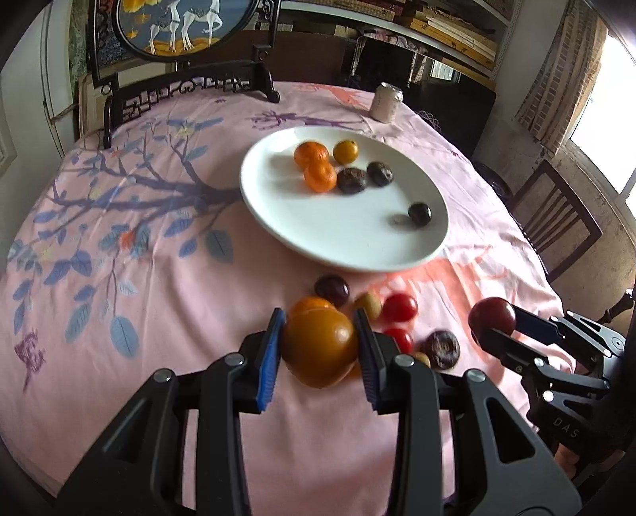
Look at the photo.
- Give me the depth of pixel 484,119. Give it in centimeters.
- Around 112.1 cm.
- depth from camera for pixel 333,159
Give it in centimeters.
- It's roughly 33.3 cm from the lens.
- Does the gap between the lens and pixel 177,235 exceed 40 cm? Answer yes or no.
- no
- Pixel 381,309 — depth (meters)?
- Roughly 0.205 m from the viewpoint.
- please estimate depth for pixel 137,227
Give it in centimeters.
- Close to 21.3 cm.
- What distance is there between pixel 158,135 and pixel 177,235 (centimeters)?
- Just about 25.6 cm.
